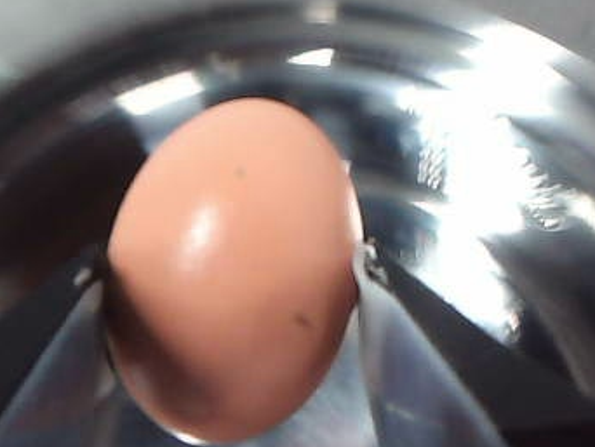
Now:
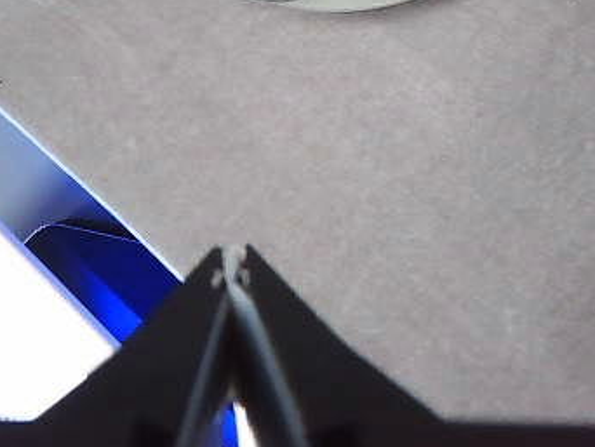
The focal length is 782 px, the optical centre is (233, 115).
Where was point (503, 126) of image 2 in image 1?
out of view
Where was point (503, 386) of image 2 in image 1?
out of view
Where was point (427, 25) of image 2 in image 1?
out of view
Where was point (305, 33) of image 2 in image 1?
out of view
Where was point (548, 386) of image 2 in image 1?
out of view
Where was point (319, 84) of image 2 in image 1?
out of view
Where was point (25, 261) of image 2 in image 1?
out of view
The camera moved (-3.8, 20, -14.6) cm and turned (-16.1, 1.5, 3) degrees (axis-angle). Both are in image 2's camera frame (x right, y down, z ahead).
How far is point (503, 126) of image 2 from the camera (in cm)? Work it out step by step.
Match in image 1: out of view, so can't triangulate
Estimated depth ≈ 41.5 cm
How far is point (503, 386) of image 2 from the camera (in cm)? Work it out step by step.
Match in image 1: out of view, so can't triangulate
Estimated depth ≈ 38.4 cm
